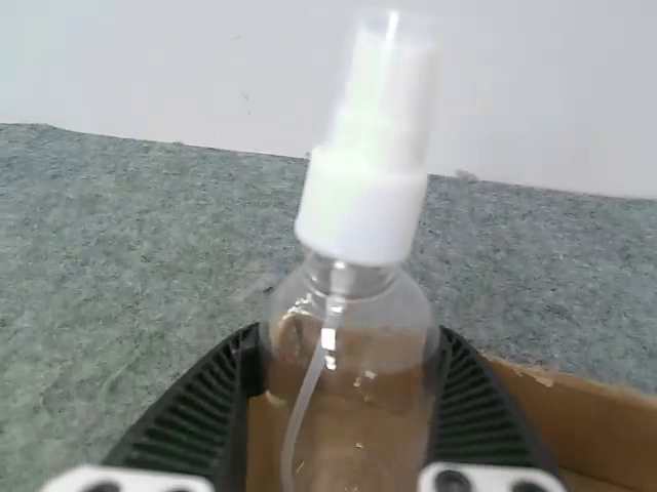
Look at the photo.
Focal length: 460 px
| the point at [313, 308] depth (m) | 0.13 |
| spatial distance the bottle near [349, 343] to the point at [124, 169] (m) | 0.24 |
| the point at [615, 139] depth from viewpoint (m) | 0.26 |
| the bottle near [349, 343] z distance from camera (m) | 0.12 |
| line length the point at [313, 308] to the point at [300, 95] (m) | 0.19 |
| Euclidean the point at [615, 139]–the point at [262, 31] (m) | 0.21 |
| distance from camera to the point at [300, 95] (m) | 0.29 |
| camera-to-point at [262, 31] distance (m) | 0.26 |
